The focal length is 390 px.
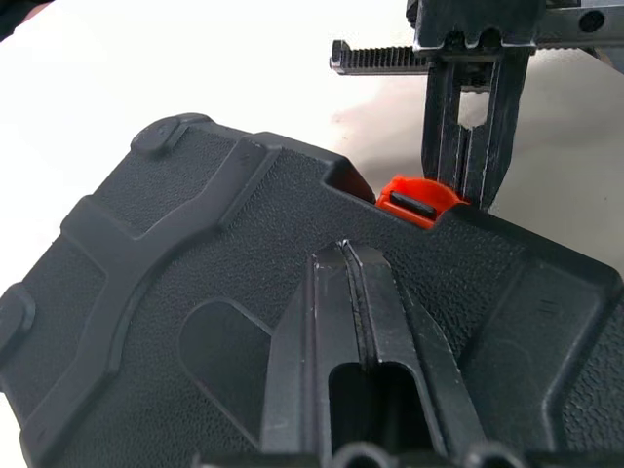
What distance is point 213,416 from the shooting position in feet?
0.349

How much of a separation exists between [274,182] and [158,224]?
0.048 m

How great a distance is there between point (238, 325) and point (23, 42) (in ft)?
1.391

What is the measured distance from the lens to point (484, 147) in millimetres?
121

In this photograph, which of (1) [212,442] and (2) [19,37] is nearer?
(1) [212,442]

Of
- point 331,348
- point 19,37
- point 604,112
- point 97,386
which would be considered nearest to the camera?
point 331,348

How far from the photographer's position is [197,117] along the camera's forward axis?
0.169m

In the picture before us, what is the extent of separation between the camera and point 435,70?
0.124 meters

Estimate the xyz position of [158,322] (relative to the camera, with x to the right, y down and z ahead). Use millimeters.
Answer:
(-50, 29, 127)

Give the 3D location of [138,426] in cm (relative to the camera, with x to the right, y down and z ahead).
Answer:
(-5.2, 5.8, 11.5)

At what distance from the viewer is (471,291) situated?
97mm

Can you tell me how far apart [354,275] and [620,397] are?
6.5 cm

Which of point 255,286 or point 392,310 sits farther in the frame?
point 255,286

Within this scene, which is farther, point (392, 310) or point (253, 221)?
point (253, 221)

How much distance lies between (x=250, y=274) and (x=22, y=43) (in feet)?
1.354

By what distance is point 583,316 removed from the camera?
88mm

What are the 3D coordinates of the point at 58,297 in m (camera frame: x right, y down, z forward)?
(-0.102, 0.025, 0.155)

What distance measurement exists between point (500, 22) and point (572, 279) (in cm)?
7.2

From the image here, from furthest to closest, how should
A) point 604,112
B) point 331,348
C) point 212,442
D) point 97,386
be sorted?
1. point 604,112
2. point 97,386
3. point 212,442
4. point 331,348

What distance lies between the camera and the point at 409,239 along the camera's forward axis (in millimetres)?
108

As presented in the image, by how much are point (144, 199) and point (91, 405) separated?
0.258 ft

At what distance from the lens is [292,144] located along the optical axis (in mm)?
139

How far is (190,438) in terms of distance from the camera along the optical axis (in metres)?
0.107
